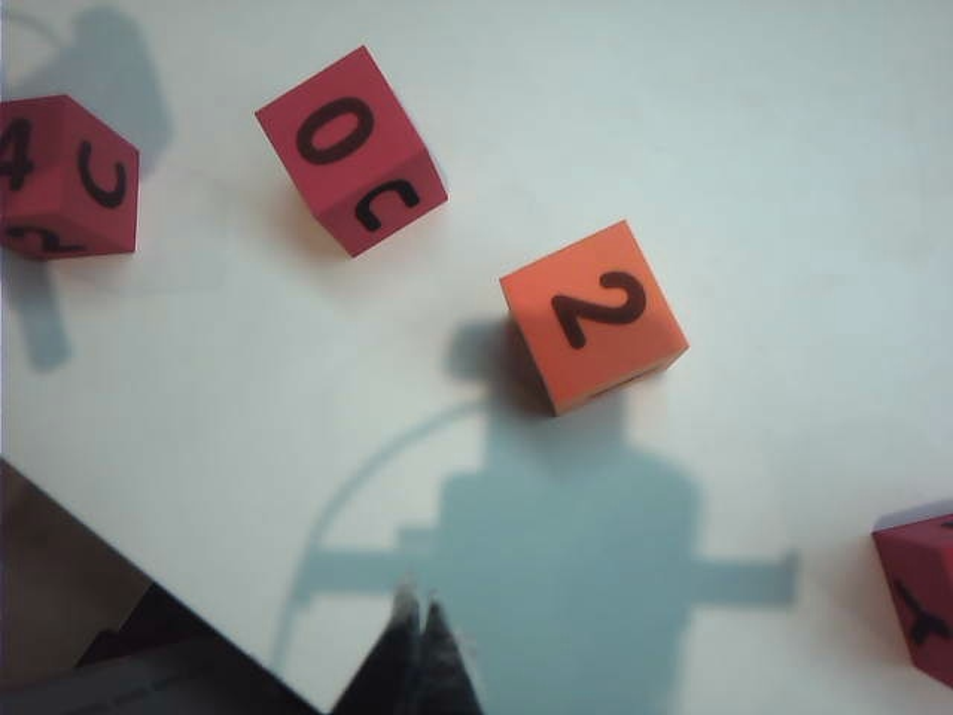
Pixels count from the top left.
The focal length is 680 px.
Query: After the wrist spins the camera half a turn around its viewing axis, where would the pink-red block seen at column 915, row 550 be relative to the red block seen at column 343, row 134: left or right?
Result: left
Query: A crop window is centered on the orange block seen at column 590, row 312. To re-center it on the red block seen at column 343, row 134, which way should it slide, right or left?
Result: left
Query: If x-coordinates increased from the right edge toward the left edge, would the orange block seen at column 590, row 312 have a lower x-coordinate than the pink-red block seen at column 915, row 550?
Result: no
